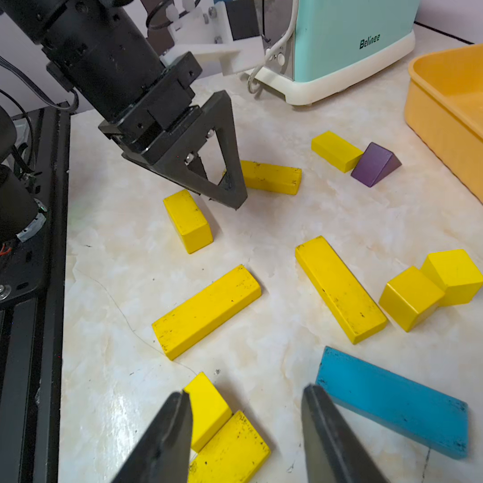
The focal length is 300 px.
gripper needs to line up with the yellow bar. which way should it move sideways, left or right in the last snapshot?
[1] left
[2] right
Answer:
2
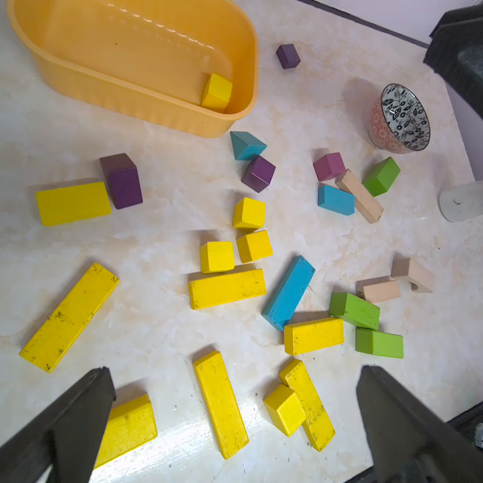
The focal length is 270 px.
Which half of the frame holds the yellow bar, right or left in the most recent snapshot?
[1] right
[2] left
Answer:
1
